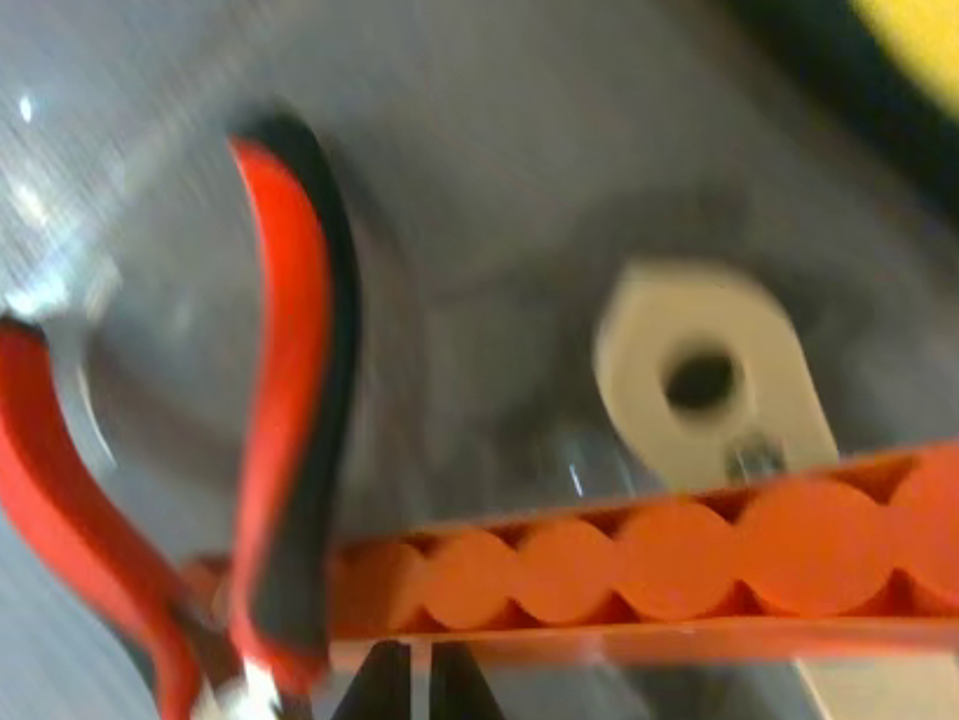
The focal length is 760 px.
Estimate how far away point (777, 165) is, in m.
0.11
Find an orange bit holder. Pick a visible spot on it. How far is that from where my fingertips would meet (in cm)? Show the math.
Where the fingertips would meet: pixel (416, 681), depth ≈ 9.5 cm
Orange bit holder: pixel (943, 547), depth ≈ 7.4 cm
Forward = object depth - fingertip depth = 7.4 - 9.5 = -2.1 cm
Right of the fingertips ≈ 5.2 cm
Down from the fingertips ≈ -2.0 cm
Straight-line distance = sqrt(forward^2 + right^2 + down^2) = sqrt((-2.1)^2 + 5.2^2 + (-2.0)^2) = 6.0 cm
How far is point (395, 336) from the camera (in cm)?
12.8
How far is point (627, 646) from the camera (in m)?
0.09
